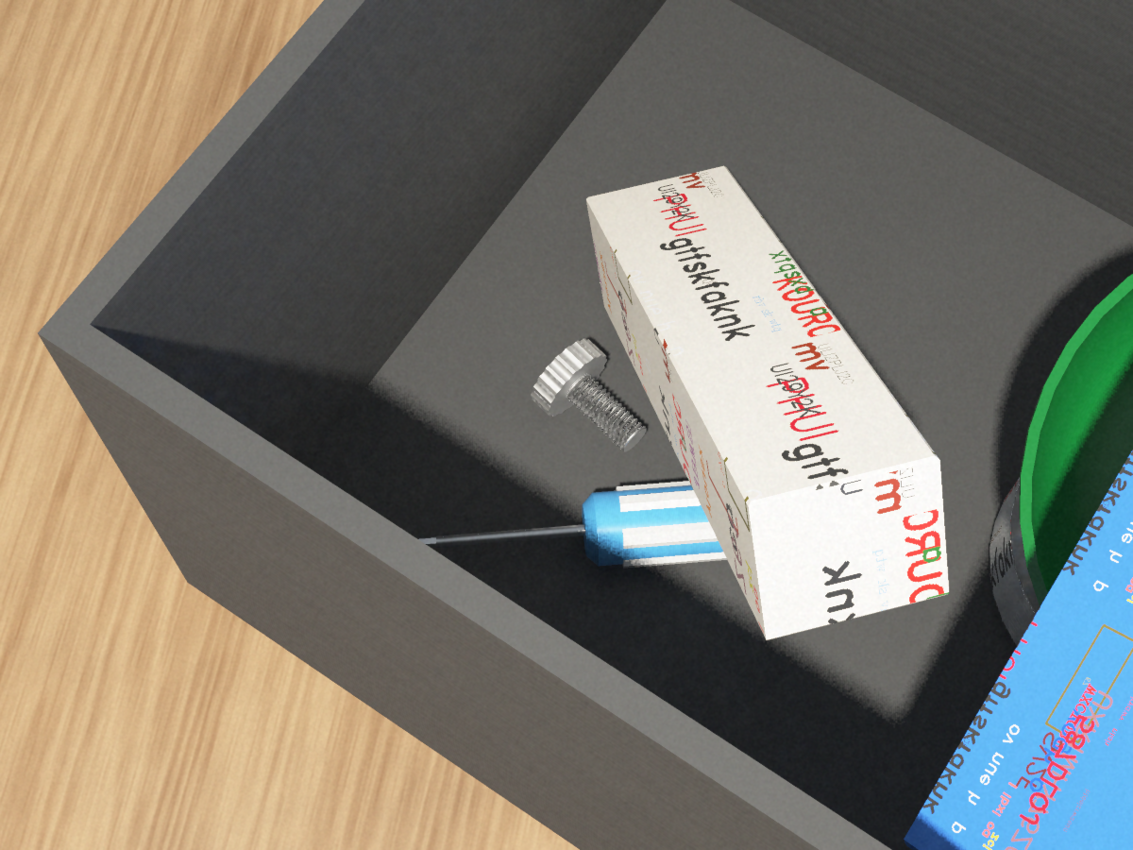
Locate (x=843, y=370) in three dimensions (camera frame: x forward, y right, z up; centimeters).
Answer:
(43.4, 6.5, 1.3)

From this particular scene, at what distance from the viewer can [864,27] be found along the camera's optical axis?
572 mm

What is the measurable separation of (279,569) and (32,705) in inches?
5.06

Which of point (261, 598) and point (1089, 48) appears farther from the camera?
point (1089, 48)

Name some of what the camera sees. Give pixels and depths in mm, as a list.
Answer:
- bolt [585,393]: 533 mm
- screwdriver [625,528]: 513 mm

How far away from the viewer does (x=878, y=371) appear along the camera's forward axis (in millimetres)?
554

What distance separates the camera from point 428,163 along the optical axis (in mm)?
493

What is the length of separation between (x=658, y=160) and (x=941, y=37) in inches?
3.67

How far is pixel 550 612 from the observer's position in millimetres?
526

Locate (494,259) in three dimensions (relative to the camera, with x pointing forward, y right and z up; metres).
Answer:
(0.567, -0.022, 0.050)

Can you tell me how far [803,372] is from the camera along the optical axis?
436mm

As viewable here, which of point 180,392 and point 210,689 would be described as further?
point 210,689

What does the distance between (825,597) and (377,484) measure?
0.17 metres

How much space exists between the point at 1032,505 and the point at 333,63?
0.652 feet

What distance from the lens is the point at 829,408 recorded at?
16.57 inches

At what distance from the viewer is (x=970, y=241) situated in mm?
571

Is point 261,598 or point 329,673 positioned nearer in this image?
point 261,598

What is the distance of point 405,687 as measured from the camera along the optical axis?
1.498ft
